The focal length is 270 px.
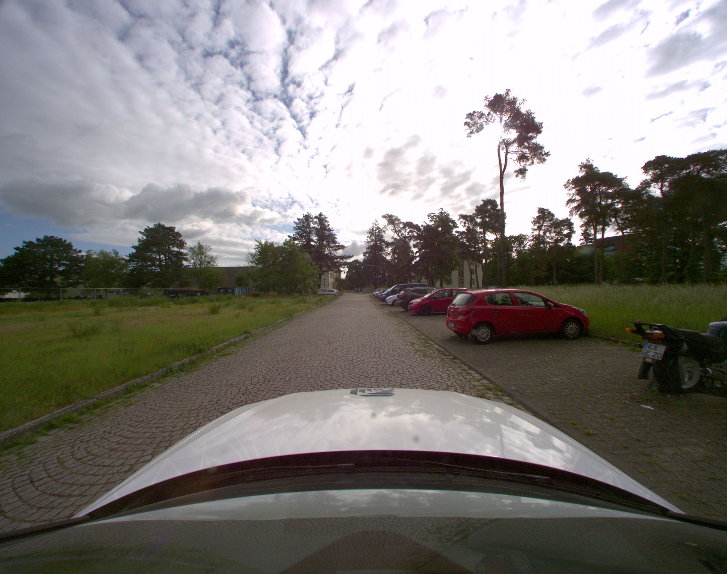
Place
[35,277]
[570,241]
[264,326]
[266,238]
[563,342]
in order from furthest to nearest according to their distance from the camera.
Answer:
1. [35,277]
2. [570,241]
3. [266,238]
4. [264,326]
5. [563,342]

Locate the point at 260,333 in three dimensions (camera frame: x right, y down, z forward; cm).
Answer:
(-409, 179, 1026)

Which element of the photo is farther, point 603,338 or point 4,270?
point 4,270

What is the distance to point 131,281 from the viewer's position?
6154 centimetres

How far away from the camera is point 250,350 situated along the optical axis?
24.1 ft

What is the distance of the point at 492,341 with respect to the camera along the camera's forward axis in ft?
25.4

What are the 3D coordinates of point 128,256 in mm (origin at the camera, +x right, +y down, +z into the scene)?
(-55406, -6513, 62884)

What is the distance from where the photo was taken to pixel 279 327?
37.9 feet

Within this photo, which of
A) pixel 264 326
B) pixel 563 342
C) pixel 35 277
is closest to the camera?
pixel 563 342

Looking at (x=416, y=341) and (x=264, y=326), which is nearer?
(x=416, y=341)

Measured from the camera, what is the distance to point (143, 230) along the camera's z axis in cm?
6542

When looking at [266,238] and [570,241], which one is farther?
[570,241]

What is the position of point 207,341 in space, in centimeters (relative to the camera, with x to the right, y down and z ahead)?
(-442, 152, 746)

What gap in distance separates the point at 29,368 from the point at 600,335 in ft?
42.2

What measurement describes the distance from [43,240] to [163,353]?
101 meters

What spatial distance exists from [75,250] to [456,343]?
10668cm

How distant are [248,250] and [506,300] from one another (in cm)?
4767

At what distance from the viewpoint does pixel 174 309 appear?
2199 centimetres

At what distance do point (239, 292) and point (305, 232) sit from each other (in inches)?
1119

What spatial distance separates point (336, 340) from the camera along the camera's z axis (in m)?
7.84

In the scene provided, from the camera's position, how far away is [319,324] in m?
11.9

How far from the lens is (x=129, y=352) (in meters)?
6.85

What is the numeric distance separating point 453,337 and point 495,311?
1.54m
